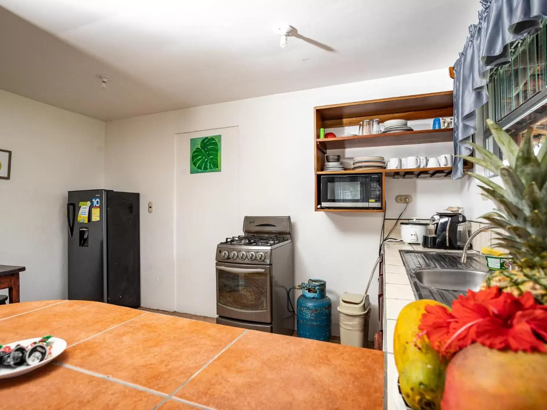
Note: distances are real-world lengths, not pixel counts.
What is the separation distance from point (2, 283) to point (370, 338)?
3.01 metres

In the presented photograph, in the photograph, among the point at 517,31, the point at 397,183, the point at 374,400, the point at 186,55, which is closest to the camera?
the point at 374,400

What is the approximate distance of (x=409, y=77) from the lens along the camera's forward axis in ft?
9.18

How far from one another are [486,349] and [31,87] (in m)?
3.95

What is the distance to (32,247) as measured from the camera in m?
3.26

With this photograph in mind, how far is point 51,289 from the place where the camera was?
3450mm

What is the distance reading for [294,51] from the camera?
2375 mm

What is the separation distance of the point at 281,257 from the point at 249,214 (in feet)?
2.47

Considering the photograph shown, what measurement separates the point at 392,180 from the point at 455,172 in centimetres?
61

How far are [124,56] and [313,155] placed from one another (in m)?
1.86

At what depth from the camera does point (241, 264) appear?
2594mm

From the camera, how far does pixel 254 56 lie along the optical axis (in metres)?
2.44

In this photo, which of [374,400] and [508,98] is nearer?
[374,400]

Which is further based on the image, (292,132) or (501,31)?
(292,132)

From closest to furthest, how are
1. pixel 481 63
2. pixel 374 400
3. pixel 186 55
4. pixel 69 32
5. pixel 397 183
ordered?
pixel 374 400 → pixel 481 63 → pixel 69 32 → pixel 186 55 → pixel 397 183

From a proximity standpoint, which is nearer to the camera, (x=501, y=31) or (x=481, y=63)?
(x=501, y=31)

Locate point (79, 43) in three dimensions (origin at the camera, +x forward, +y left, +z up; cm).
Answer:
(216, 144, 120)

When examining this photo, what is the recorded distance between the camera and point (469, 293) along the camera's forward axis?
0.45 meters

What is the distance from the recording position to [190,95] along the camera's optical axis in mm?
3235

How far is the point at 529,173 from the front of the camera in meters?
0.45

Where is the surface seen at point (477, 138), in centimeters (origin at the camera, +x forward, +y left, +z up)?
(234, -159, 52)

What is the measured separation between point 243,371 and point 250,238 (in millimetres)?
2406

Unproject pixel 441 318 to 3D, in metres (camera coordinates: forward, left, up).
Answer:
(0.42, -0.24, -0.16)
